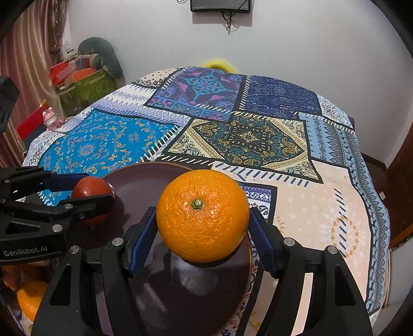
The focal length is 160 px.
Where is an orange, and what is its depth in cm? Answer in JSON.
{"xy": [203, 214], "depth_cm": 8.9}
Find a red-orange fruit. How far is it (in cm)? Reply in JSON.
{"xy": [89, 187], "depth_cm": 12.4}
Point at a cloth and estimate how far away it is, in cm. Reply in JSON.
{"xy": [310, 206], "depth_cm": 15.6}
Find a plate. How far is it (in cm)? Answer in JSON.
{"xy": [145, 181], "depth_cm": 16.9}
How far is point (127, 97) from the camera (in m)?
0.353
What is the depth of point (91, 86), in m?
0.988
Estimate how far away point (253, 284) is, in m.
0.111
